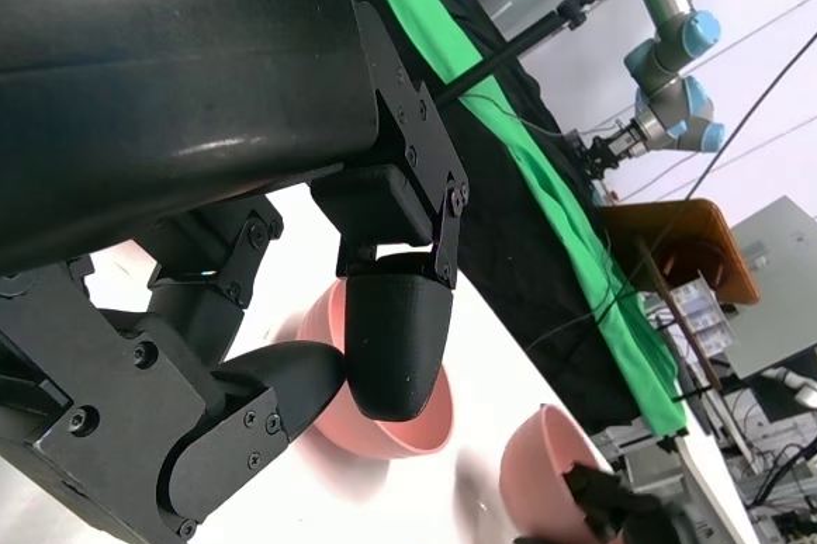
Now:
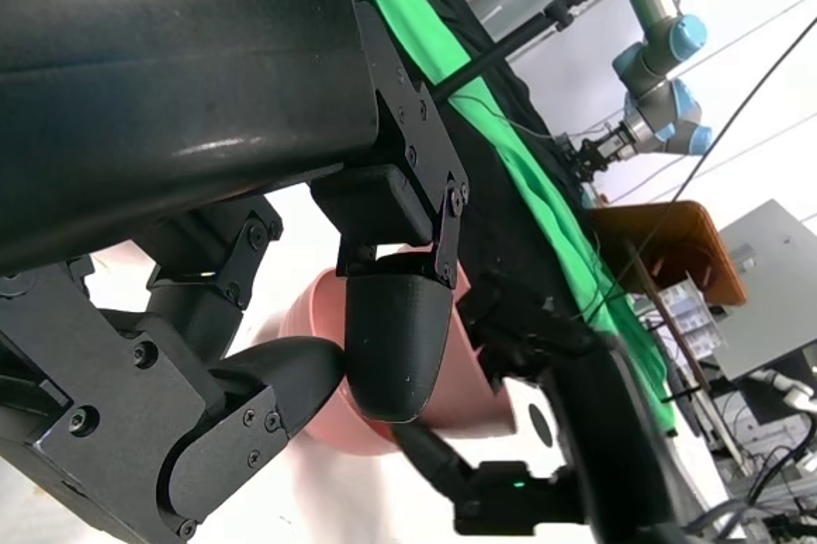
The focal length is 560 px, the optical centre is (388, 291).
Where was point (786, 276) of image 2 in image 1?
[799, 274]
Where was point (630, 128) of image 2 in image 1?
[642, 125]
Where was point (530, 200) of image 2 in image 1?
[542, 199]
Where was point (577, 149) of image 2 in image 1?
[587, 147]
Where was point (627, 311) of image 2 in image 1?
[638, 310]
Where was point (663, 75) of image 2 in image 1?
[675, 72]
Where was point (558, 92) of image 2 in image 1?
[569, 88]
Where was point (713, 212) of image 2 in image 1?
[725, 211]
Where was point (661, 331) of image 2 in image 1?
[672, 329]
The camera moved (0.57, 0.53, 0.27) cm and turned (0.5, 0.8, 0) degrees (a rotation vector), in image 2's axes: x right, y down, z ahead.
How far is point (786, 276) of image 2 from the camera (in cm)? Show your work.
Match in image 1: (799, 274)
Lens distortion: small
With the camera's turn undone = (799, 274) rotated by (-0.5, -0.8, 0) degrees = (787, 279)
Shift in y = 279 − 276 = 3 px, too small to triangulate
Depth ≈ 139.3 cm
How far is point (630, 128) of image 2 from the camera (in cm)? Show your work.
Match in image 1: (642, 125)
Lens distortion: small
With the camera's turn undone = (642, 125) rotated by (-0.5, -0.8, 0) degrees = (632, 131)
Shift in y = 131 − 128 = 3 px, too small to triangulate
Depth ≈ 121.0 cm
